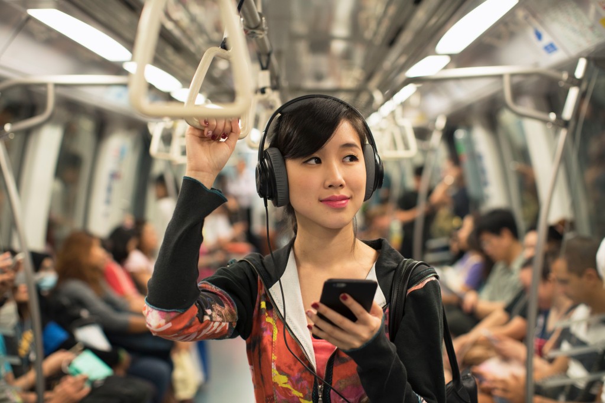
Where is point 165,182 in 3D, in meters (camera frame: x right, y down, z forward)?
(-1.78, -0.25, 6.75)

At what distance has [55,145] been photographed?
5020 mm

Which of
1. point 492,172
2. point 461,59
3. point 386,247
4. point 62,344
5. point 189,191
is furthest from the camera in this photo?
point 492,172

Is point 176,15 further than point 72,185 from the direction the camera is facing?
No

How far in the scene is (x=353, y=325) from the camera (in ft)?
3.48

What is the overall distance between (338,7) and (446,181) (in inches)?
117

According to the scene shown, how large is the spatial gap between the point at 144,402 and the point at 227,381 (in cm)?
196

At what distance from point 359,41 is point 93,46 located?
2.86 metres

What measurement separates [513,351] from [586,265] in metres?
0.82

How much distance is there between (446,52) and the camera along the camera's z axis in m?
3.60

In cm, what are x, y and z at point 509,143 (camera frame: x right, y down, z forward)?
(206, -58, 517)

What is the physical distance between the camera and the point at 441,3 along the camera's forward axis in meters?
3.03

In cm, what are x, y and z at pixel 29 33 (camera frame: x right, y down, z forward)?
(-184, -113, 349)

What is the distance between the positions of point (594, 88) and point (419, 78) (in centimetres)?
105

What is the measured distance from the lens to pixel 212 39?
15.6 ft

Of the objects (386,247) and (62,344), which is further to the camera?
(62,344)

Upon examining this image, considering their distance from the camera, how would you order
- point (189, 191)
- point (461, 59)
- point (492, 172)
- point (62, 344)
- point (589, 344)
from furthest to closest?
point (492, 172) → point (461, 59) → point (62, 344) → point (589, 344) → point (189, 191)

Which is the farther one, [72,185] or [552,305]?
[72,185]

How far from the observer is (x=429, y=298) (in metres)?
1.29

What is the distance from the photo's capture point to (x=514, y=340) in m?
3.70

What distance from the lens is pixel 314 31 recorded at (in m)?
5.15

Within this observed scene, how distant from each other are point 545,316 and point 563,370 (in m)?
0.63

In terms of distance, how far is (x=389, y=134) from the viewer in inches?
159
